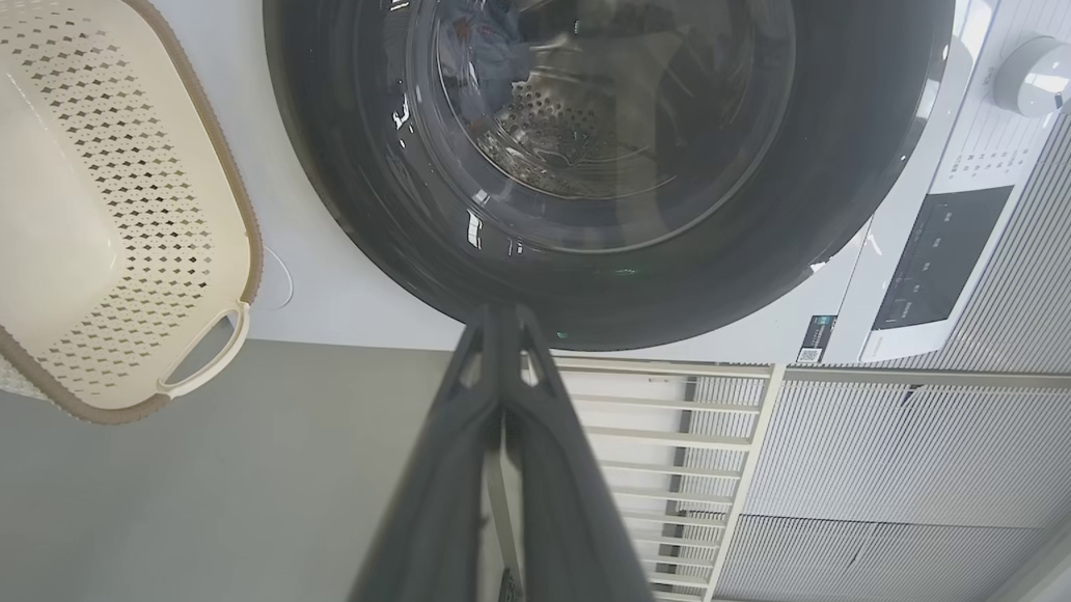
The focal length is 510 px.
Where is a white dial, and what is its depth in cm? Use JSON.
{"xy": [1039, 77], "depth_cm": 32.4}
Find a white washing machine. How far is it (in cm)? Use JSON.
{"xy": [647, 101], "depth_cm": 40.6}
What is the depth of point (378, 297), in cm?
52.8
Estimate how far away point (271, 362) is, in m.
0.690
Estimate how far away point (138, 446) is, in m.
0.481
